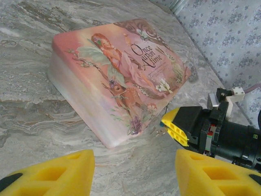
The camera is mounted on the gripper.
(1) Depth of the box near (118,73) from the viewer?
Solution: Roughly 24.2 centimetres.
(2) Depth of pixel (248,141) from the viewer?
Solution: Roughly 20.4 centimetres.
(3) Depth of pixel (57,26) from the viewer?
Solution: Roughly 34.1 centimetres.
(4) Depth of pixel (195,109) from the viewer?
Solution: Roughly 25.5 centimetres.
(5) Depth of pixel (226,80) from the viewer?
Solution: Roughly 68.9 centimetres.
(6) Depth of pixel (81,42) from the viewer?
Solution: Roughly 23.3 centimetres.
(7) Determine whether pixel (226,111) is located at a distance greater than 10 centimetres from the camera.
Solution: Yes.
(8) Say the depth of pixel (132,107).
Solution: I'd say 22.7 centimetres.
